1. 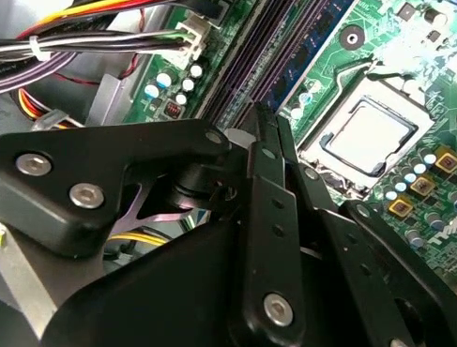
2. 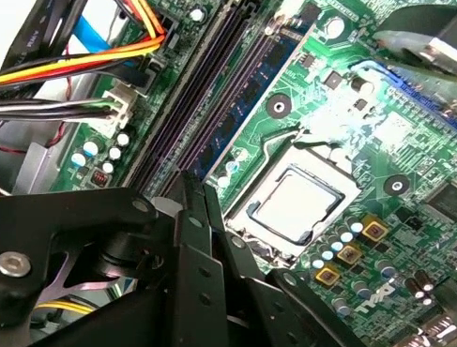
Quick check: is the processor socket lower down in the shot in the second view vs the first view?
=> yes
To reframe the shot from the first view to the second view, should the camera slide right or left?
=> right
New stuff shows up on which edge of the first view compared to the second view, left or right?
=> left
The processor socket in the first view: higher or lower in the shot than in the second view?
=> higher
